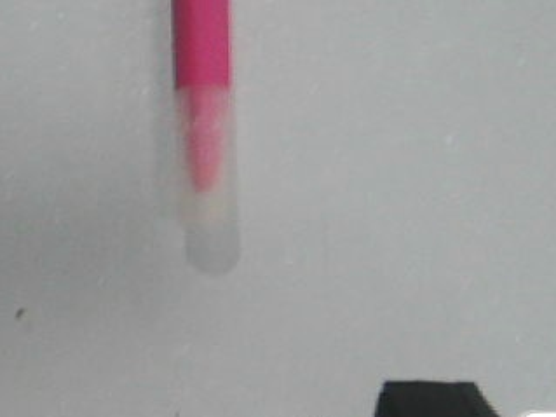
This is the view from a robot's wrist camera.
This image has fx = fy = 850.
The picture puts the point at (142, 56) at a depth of 23.4 cm.
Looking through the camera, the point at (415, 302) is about 23.4 cm away.
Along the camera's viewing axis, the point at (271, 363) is 23.1 cm out.
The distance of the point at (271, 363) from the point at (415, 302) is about 4.2 cm.
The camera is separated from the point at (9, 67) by 23.2 cm.
